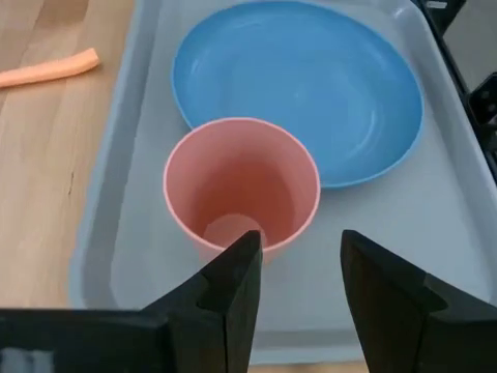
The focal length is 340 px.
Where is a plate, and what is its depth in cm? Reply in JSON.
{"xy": [295, 88], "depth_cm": 37.5}
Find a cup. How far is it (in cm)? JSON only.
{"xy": [242, 187], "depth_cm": 25.0}
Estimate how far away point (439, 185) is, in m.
0.339
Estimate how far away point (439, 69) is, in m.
0.397
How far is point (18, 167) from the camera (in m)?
0.285
